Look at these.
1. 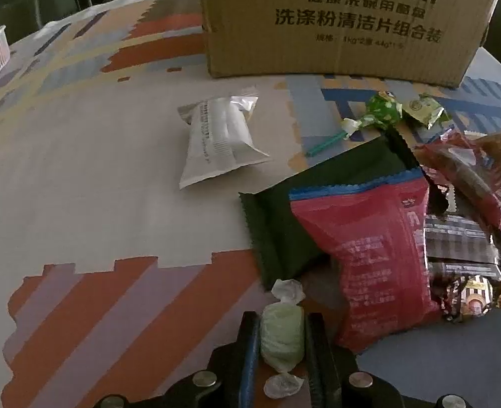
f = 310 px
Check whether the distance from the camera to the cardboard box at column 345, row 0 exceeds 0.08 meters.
yes
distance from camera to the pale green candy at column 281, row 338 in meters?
approx. 0.107 meters
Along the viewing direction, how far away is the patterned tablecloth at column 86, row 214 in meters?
approx. 0.164 meters
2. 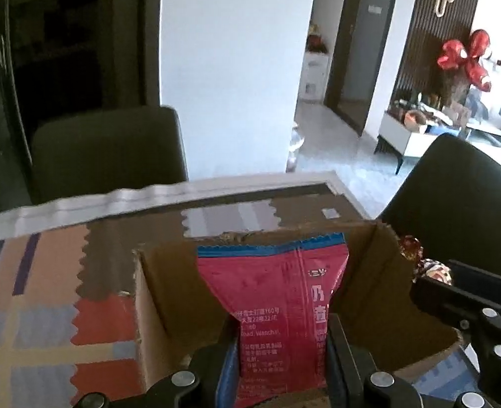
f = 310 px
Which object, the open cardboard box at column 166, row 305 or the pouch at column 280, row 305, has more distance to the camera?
the open cardboard box
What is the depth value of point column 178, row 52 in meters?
approx. 1.092 meters
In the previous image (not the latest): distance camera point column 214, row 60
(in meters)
approx. 0.220 meters
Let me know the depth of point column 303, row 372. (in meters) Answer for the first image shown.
approx. 0.107 meters
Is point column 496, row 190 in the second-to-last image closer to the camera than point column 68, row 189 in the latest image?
yes
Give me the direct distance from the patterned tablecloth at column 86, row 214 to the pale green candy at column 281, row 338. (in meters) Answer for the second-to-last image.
approx. 0.132 meters
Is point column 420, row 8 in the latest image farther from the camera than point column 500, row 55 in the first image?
yes
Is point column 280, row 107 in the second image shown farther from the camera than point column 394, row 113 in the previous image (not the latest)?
yes
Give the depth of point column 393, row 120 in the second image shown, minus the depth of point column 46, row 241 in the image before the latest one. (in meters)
1.990 meters
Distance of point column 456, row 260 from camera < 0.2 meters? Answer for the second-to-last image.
yes
